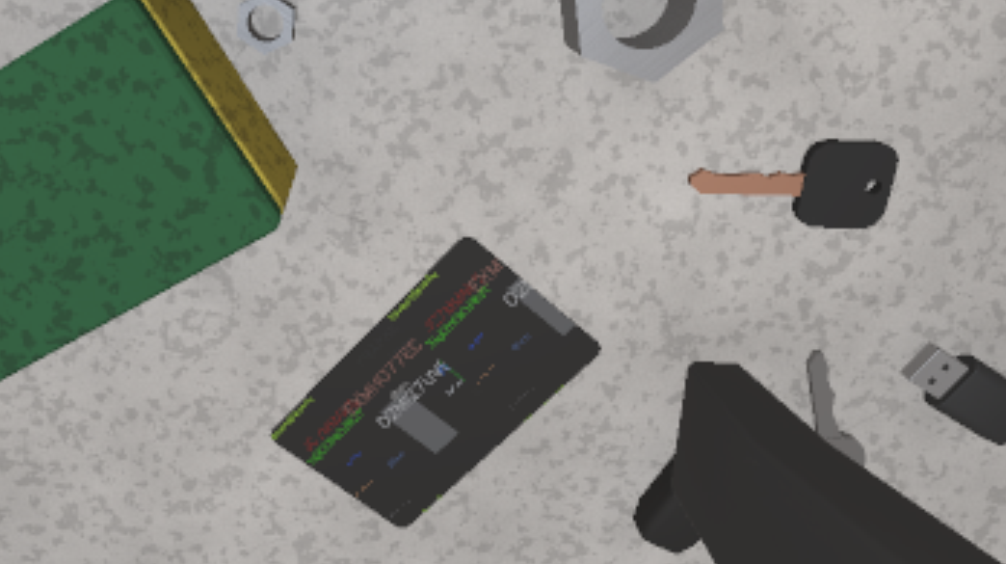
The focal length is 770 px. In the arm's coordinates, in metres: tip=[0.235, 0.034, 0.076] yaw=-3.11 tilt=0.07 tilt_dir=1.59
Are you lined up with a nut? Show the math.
Nut: at (252, 36)
Going straight down, the gripper lands at: (356, 149)
Error right in the image ≈ -0.025 m
Error up in the image ≈ 0.030 m
Image right, in the arm's axes = (cos(yaw), sin(yaw)) = (cos(-3.11), sin(-3.11)) = (-1.000, -0.032)
Image up, in the arm's axes = (-sin(yaw), cos(yaw)) = (0.032, -1.000)
Move = error right * image right + error up * image up = -0.025 * (-1.000, -0.032) + 0.030 * (0.032, -1.000) = (0.026, -0.029) m
Target = tip + move = (0.235, 0.034) + (0.026, -0.029) = (0.261, 0.005) m
Length of the move = sqrt(0.026^2 + (-0.029)^2) = 0.039 m
Lined up (within 0.02 m)? 0.039 >= 0.02, so no
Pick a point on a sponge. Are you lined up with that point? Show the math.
Sponge: at (62, 186)
Going straight down, the gripper lands at: (356, 149)
Error right in the image ≈ -0.060 m
Error up in the image ≈ 0.003 m
Image right, in the arm's axes = (cos(yaw), sin(yaw)) = (cos(-3.11), sin(-3.11)) = (-1.000, -0.032)
Image up, in the arm's axes = (-sin(yaw), cos(yaw)) = (0.032, -1.000)
Move = error right * image right + error up * image up = -0.060 * (-1.000, -0.032) + 0.003 * (0.032, -1.000) = (0.060, -0.001) m
Target = tip + move = (0.235, 0.034) + (0.060, -0.001) = (0.295, 0.033) m
Length of the move = sqrt(0.060^2 + (-0.001)^2) = 0.060 m
Lined up (within 0.02 m)? 0.060 >= 0.02, so no
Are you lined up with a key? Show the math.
Key: at (822, 183)
Going straight down, the gripper lands at: (356, 149)
Error right in the image ≈ 0.121 m
Error up in the image ≈ -0.006 m
Image right, in the arm's axes = (cos(yaw), sin(yaw)) = (cos(-3.11), sin(-3.11)) = (-1.000, -0.032)
Image up, in the arm's axes = (-sin(yaw), cos(yaw)) = (0.032, -1.000)
Move = error right * image right + error up * image up = 0.121 * (-1.000, -0.032) + (-0.006) * (0.032, -1.000) = (-0.121, 0.002) m
Target = tip + move = (0.235, 0.034) + (-0.121, 0.002) = (0.114, 0.036) m
Length of the move = sqrt((-0.121)^2 + 0.002^2) = 0.121 m
Lined up (within 0.02 m)? 0.121 >= 0.02, so no
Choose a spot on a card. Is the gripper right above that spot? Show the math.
Card: at (435, 386)
Going straight down, the gripper lands at: (356, 149)
Error right in the image ≈ 0.023 m
Error up in the image ≈ -0.070 m
Image right, in the arm's axes = (cos(yaw), sin(yaw)) = (cos(-3.11), sin(-3.11)) = (-1.000, -0.032)
Image up, in the arm's axes = (-sin(yaw), cos(yaw)) = (0.032, -1.000)
Move = error right * image right + error up * image up = 0.023 * (-1.000, -0.032) + (-0.070) * (0.032, -1.000) = (-0.025, 0.069) m
Target = tip + move = (0.235, 0.034) + (-0.025, 0.069) = (0.210, 0.103) m
Length of the move = sqrt((-0.025)^2 + 0.069^2) = 0.073 m
Lined up (within 0.02 m)? 0.073 >= 0.02, so no
